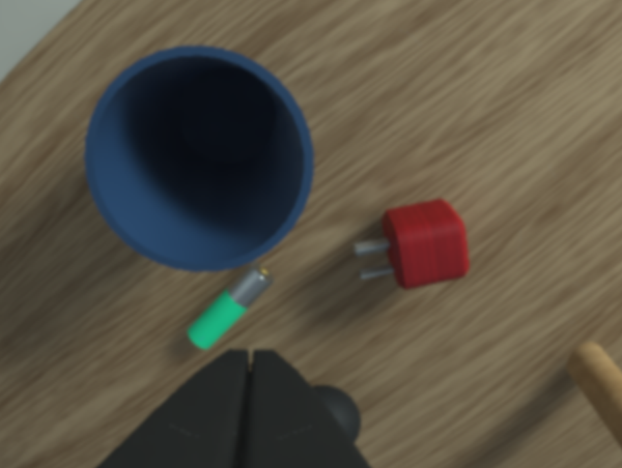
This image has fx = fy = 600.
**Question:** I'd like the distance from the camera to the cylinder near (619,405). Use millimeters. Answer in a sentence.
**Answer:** From the viewpoint of this photo, the cylinder near (619,405) is 261 mm away.

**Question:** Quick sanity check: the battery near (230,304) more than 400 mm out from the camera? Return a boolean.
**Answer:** false

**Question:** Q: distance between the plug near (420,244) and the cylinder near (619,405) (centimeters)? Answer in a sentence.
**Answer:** The 3D distance between the plug near (420,244) and the cylinder near (619,405) comes to 13.5 cm.

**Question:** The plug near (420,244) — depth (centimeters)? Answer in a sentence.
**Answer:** The plug near (420,244) lies at roughly 24.6 cm from the camera.

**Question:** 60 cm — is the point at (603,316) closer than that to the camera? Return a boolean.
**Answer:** true

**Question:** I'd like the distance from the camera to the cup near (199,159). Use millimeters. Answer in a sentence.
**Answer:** Measured from the camera, the cup near (199,159) is 260 mm away.

